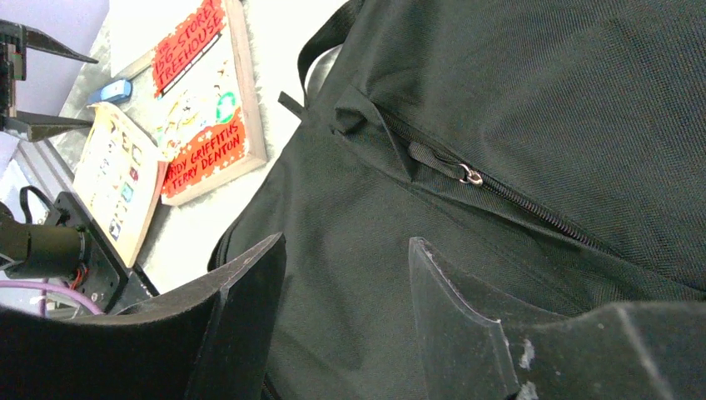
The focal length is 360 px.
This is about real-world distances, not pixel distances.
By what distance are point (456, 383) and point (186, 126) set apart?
379 mm

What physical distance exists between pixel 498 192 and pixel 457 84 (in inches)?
2.96

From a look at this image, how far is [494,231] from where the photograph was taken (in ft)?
0.734

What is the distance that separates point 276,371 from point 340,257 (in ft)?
0.306

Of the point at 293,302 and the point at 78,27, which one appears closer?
the point at 293,302

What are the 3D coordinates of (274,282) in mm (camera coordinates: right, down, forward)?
(-30, 30, 129)

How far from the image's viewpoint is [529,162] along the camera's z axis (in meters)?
0.188

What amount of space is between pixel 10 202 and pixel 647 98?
2.685ft

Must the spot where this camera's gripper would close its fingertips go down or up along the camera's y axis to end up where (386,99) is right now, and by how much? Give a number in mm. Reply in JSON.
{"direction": "up", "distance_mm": 85}

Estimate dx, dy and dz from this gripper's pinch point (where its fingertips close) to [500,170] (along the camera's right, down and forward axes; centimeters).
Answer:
(8.2, -3.4, 4.5)

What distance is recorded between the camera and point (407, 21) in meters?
0.245

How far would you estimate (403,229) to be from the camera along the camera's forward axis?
246mm

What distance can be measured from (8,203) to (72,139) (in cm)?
18.8

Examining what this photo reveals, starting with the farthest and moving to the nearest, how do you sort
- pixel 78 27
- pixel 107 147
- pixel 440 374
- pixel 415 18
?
pixel 78 27
pixel 107 147
pixel 415 18
pixel 440 374

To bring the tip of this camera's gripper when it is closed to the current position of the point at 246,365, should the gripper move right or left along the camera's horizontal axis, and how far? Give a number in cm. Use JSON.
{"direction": "left", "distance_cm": 2.5}

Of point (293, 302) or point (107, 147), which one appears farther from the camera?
point (107, 147)

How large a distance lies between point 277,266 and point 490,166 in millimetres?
128

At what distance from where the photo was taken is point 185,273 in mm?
370

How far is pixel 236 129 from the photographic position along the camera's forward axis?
33.3cm

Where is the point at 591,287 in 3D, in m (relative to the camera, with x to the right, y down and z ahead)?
(0.118, 0.046, 0.182)

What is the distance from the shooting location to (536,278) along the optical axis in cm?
20.9

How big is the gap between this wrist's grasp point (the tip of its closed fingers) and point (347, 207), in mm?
111

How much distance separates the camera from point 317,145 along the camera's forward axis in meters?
0.276

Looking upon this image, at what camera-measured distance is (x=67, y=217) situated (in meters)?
0.472

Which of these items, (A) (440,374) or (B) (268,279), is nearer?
(A) (440,374)

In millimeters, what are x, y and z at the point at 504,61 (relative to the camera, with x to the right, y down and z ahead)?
(83, -78, 205)

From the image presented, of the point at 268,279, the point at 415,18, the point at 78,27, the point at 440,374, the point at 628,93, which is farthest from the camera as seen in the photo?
the point at 78,27
